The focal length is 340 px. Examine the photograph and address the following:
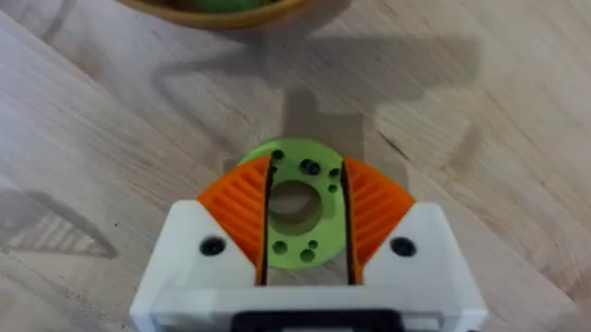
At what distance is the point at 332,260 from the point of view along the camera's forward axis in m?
0.25

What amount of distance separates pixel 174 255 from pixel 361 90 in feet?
0.49

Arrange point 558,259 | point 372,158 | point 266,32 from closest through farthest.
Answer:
1. point 266,32
2. point 372,158
3. point 558,259

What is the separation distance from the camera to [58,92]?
0.21 metres

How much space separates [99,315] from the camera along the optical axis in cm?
24.9

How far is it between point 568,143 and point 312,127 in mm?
178

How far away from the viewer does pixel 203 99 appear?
0.21 metres

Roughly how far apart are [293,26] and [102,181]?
0.527ft

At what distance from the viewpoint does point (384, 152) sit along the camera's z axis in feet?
0.75

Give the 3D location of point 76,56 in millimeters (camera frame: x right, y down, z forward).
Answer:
(-136, -64, 206)

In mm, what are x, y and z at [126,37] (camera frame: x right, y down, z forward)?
(-105, -75, 205)

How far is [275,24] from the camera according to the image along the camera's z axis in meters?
0.21

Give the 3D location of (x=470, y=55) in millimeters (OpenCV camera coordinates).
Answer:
(110, -68, 217)

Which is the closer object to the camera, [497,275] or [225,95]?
[225,95]

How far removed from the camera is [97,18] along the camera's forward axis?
201mm

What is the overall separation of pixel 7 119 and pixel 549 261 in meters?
0.39

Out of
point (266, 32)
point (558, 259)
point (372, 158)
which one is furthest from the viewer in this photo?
point (558, 259)

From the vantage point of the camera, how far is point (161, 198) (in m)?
0.23

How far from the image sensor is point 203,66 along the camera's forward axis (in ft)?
0.69

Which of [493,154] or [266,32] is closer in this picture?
[266,32]

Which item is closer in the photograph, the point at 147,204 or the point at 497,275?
the point at 147,204

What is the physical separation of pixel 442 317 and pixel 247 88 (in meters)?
0.17

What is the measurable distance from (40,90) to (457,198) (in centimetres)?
28.4
